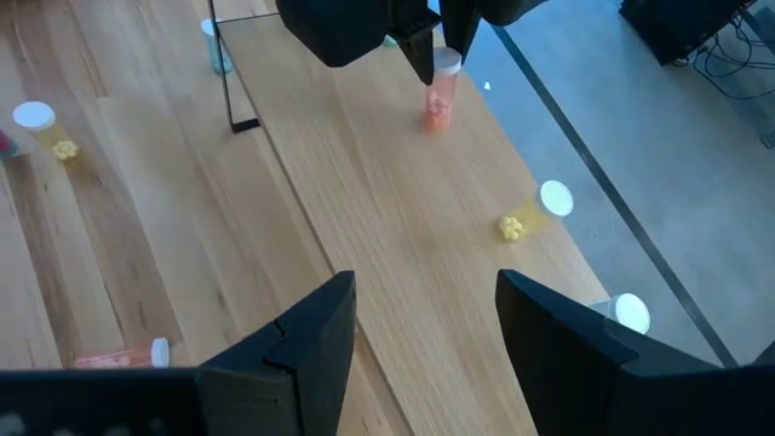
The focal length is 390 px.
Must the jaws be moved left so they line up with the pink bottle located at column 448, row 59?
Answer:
no
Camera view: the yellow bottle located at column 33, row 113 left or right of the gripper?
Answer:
left
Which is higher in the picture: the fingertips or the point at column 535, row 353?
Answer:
the fingertips
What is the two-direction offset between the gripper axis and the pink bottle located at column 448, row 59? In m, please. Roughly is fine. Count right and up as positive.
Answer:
[0.03, 0.06]
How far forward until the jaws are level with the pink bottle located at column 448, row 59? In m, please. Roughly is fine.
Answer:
0.21
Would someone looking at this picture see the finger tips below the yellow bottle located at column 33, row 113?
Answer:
yes
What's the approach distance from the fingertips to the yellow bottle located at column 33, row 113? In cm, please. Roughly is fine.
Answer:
24
